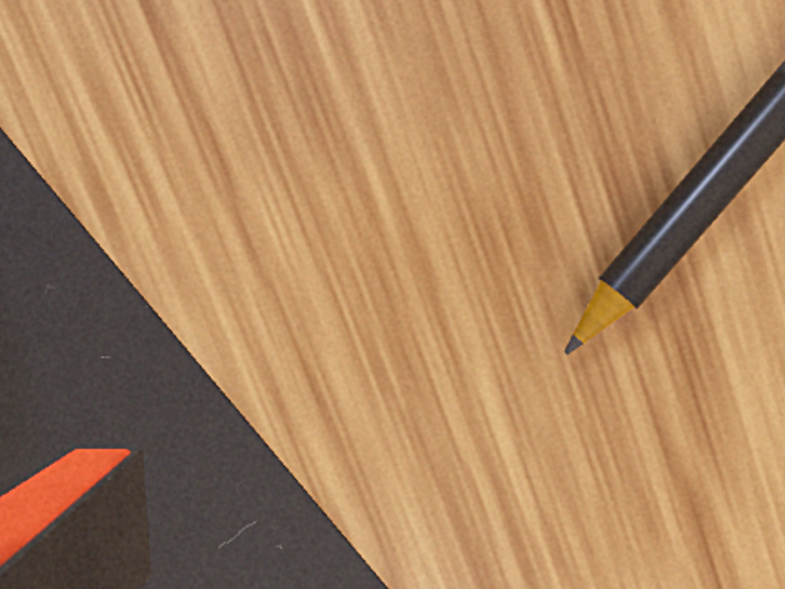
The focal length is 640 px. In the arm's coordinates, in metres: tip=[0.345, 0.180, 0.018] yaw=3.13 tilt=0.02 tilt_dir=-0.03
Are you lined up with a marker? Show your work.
Marker: pixel (709, 186)
Spot straight below the gripper: (469, 343)
Error right in the picture ≈ 0.066 m
Error up in the picture ≈ 0.049 m
Picture right, in the arm's axes = (cos(yaw), sin(yaw)) = (cos(3.13), sin(3.13)) = (-1.000, 0.012)
Picture up, in the arm's axes = (-sin(yaw), cos(yaw)) = (-0.012, -1.000)
Move = error right × picture right + error up × picture up = 0.066 × (-1.000, 0.012) + 0.049 × (-0.012, -1.000) = (-0.067, -0.048) m
New position = tip + move = (0.345, 0.180) + (-0.067, -0.048) = (0.278, 0.132) m
Distance to move = √((-0.067)² + (-0.048)²) = 0.082 m
Lined up (within 0.02 m)? 0.082 ≥ 0.02, so no
